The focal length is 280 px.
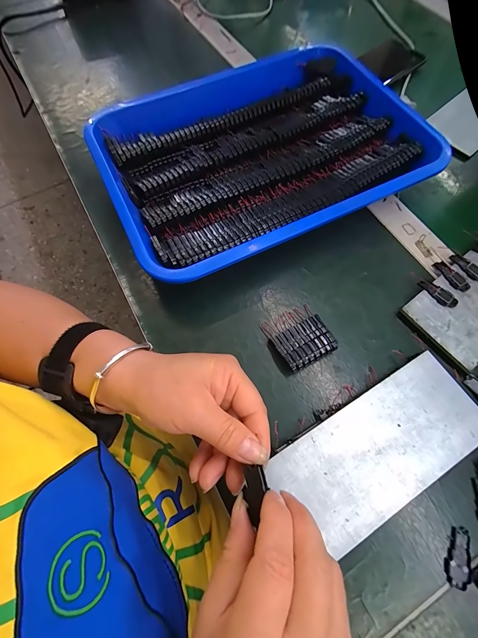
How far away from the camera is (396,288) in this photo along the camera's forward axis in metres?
0.30

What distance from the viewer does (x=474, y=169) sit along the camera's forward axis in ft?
1.22

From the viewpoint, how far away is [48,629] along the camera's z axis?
0.481 feet

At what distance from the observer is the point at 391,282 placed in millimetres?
303

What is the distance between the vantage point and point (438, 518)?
0.731ft

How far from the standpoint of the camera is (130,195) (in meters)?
0.31

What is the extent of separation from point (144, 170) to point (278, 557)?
388 millimetres

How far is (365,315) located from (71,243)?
1383 mm

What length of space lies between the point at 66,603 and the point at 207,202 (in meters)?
0.32

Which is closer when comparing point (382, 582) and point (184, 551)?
point (382, 582)

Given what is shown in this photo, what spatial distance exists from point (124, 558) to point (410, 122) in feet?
1.64

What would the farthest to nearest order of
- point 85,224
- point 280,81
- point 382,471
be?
point 85,224 > point 280,81 > point 382,471

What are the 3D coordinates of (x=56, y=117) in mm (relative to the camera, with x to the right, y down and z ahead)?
(-259, -285, 401)

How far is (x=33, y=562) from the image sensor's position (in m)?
0.15

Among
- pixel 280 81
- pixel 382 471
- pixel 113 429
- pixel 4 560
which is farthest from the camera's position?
pixel 280 81

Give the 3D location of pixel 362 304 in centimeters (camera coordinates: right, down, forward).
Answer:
(12.8, -1.5, 29.4)

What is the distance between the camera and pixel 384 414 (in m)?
0.24

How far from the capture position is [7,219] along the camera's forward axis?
1.42 m

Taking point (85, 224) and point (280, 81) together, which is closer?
point (280, 81)

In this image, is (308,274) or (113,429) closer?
(113,429)

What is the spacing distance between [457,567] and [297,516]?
158mm

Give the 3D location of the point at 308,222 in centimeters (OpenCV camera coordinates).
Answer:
(6.8, -9.4, 27.6)

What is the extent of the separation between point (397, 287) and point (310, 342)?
12.1 centimetres
